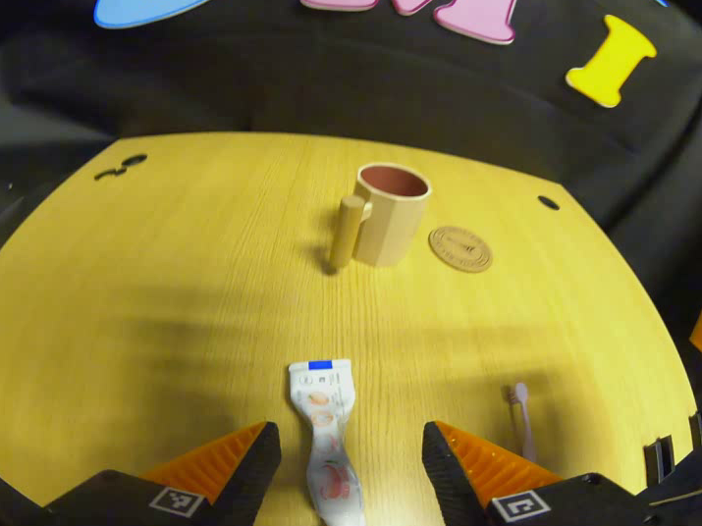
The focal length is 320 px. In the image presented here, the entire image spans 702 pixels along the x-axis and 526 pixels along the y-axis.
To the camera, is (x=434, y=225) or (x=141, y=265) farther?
(x=434, y=225)

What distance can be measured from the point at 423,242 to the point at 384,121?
0.335m

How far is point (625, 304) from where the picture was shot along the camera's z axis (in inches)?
14.89

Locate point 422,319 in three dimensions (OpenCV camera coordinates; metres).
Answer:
(0.071, 0.063, 0.302)

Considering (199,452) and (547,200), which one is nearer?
(199,452)

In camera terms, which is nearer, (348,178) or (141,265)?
(141,265)

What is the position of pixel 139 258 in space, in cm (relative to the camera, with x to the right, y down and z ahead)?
(-23.8, -1.1, 29.8)

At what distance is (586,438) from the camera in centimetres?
20.6

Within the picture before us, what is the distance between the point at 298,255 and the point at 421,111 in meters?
0.427

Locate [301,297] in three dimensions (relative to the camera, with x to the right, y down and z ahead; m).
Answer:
(-0.047, 0.038, 0.298)

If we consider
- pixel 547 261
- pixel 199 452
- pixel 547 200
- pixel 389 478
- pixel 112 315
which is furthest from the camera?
pixel 547 200

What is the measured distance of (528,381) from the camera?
25.8 cm

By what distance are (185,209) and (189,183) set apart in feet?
0.258

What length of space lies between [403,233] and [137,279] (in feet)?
0.939

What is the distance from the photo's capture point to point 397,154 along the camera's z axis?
58.8cm

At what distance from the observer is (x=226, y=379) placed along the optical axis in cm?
22.3

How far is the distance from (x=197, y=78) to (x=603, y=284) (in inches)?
32.56

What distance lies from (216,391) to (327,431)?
0.097 meters

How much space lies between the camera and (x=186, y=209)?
14.53 inches

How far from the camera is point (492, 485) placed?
7.1cm

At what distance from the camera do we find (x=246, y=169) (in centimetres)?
46.1

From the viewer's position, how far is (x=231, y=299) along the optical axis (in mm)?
282

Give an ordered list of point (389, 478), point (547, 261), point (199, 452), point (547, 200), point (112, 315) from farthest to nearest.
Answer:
point (547, 200) → point (547, 261) → point (112, 315) → point (389, 478) → point (199, 452)
